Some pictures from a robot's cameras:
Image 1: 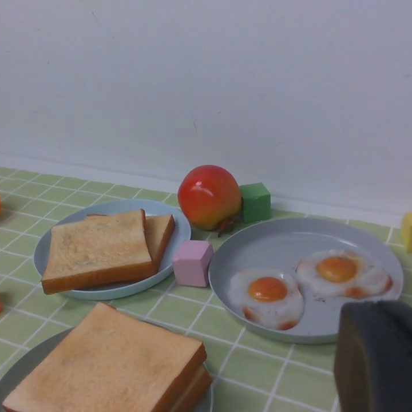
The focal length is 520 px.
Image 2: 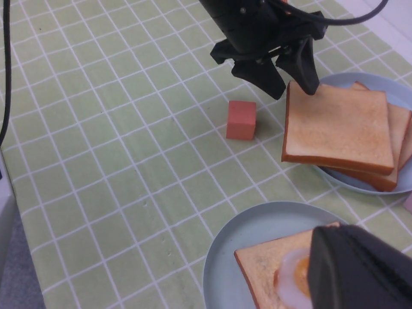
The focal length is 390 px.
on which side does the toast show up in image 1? Left
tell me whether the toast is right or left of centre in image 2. Right
